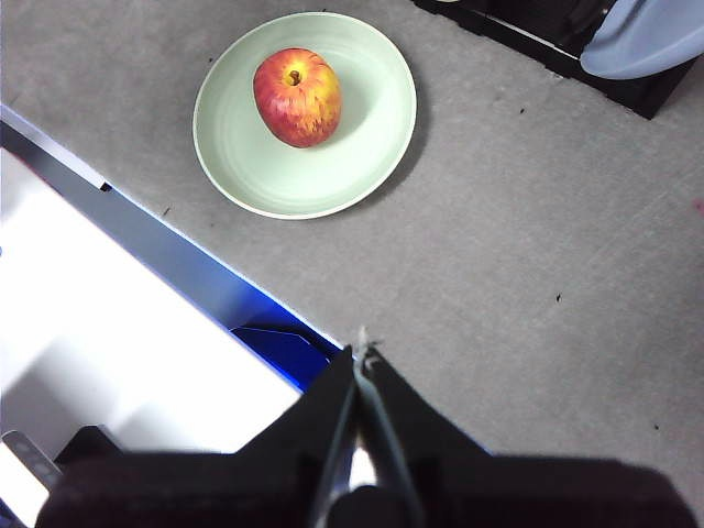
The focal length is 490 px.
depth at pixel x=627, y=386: 14.6 inches
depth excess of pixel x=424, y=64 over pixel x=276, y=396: 2.4 inches
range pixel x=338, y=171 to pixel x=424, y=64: 5.1 inches
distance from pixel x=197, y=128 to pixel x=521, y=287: 12.3 inches
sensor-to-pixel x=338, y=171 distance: 17.2 inches
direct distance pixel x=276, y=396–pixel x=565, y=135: 12.7 inches
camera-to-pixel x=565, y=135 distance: 16.6 inches
